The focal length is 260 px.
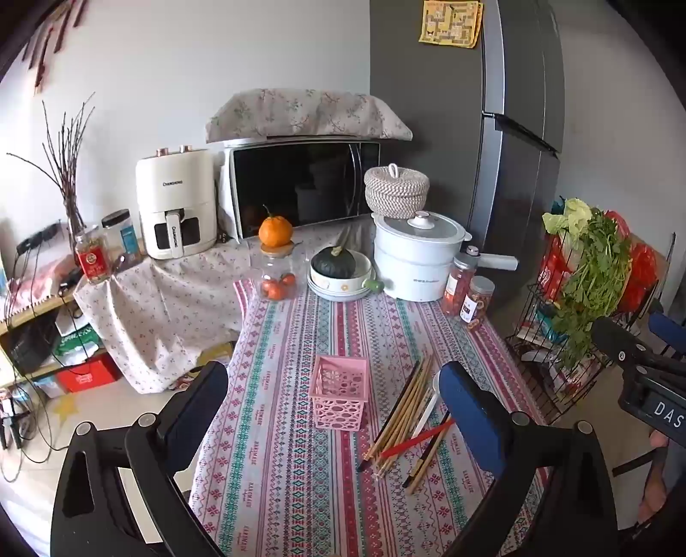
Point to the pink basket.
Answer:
(340, 396)

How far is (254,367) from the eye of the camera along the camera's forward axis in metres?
0.475

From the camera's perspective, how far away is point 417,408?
401mm

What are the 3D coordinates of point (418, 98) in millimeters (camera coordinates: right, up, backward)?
(300, 684, -728)

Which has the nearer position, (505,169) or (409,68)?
(505,169)

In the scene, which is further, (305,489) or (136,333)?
(136,333)

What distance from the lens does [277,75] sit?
736mm

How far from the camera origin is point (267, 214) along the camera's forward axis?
2.244ft

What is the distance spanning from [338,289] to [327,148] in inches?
15.83

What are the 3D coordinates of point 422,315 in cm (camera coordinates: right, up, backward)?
(21.5, -6.5, -61.8)

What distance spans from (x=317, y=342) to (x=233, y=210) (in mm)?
400

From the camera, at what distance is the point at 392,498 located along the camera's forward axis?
0.273 meters

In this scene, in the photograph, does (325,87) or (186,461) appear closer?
(186,461)

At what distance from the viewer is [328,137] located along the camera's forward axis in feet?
2.147

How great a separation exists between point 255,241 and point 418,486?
2.366 feet

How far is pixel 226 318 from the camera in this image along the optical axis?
0.810m

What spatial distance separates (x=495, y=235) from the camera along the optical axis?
0.756 m

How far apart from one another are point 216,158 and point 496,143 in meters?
0.826
